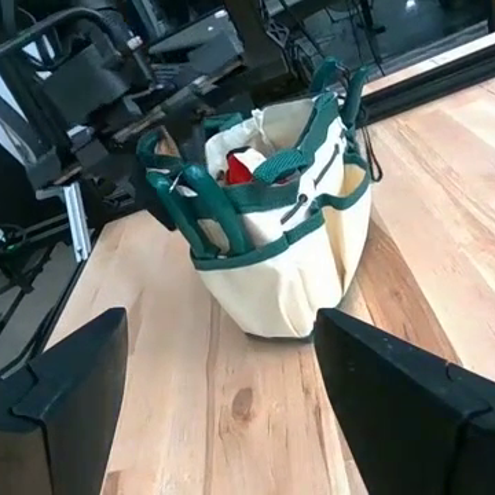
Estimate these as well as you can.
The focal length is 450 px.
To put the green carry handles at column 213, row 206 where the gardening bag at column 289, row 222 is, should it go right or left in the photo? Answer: right
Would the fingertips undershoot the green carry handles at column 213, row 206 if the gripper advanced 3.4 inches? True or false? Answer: True
